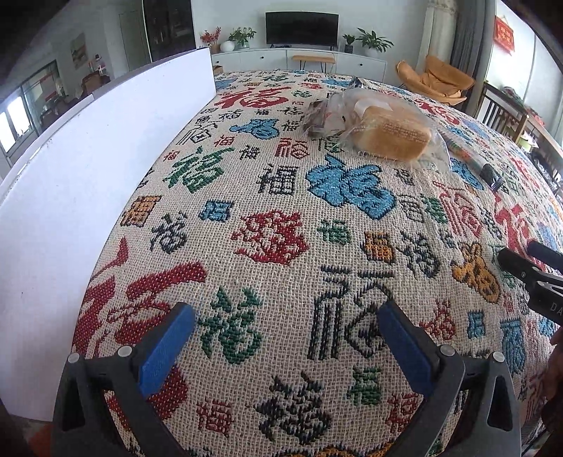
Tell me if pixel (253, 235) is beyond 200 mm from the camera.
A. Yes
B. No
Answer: B
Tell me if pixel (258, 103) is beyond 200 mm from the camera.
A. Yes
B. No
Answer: A
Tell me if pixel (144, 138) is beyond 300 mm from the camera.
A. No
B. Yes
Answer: A
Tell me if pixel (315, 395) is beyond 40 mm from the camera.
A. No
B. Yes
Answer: B
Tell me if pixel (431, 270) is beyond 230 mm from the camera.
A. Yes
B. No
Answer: B
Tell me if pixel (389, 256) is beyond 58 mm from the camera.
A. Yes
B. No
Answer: A
